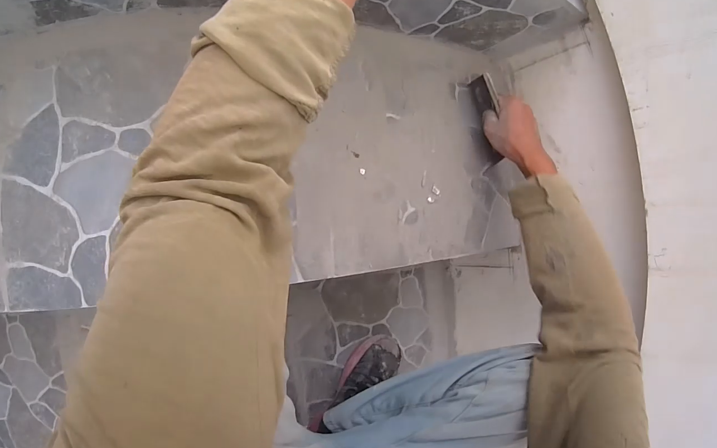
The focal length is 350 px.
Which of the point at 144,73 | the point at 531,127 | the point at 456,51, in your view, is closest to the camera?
the point at 144,73

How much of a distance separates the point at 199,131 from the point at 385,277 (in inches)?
22.95

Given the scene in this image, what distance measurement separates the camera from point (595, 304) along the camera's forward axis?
30.1 cm

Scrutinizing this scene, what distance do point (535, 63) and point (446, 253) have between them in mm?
363

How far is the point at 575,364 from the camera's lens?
0.918ft

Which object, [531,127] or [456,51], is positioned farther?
[456,51]

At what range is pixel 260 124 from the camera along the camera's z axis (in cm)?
17.0

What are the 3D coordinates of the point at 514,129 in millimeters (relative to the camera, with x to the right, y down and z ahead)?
(202, -124, 404)

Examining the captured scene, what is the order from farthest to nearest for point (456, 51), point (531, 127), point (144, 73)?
point (456, 51), point (531, 127), point (144, 73)

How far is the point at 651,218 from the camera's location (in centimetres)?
31.2

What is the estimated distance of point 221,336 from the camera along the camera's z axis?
0.121m

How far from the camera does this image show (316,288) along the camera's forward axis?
63.2cm

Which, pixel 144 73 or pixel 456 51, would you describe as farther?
pixel 456 51

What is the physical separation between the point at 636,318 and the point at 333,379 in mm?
543

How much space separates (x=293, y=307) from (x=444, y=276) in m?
0.342

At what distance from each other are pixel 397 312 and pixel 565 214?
443 millimetres

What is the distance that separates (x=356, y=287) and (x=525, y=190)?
1.253 feet

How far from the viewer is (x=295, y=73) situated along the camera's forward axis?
6.70 inches

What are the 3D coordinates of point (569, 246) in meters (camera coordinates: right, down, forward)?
(0.239, 0.025, 0.337)

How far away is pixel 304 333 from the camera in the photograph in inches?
24.29

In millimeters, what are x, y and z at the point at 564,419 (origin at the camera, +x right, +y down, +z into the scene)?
(198, 187, 247)

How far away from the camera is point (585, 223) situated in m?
0.330
